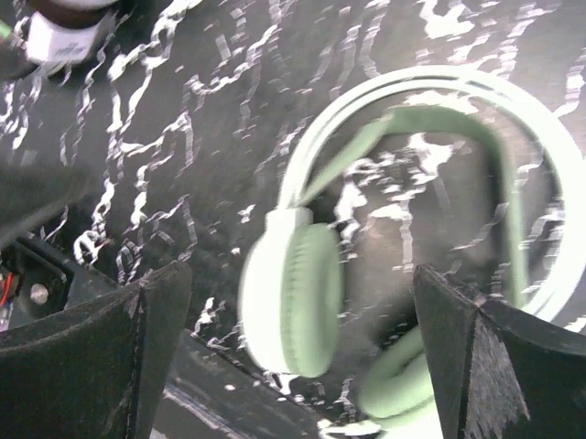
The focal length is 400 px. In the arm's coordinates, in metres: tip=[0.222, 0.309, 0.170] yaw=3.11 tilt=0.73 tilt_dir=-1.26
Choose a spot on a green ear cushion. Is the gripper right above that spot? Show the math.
Green ear cushion: at (313, 288)
Where the gripper would land: (367, 208)
Gap right in the picture ~ -0.017 m
Gap up in the picture ~ -0.035 m
Picture right, in the arm's axes = (cos(yaw), sin(yaw)) = (cos(3.11), sin(3.11)) = (-1.000, 0.032)
Picture up, in the arm's axes = (-sin(yaw), cos(yaw)) = (-0.032, -1.000)
Move = gap right * picture right + gap up * picture up = -0.017 * (-1.000, 0.032) + (-0.035) * (-0.032, -1.000) = (0.018, 0.034) m
New position = tip + move = (0.222, 0.309) + (0.018, 0.034) = (0.240, 0.343) m
Distance to move = sqrt(0.018**2 + 0.034**2) = 0.038 m
Lined up (within 0.02 m)? 0.038 >= 0.02, so no
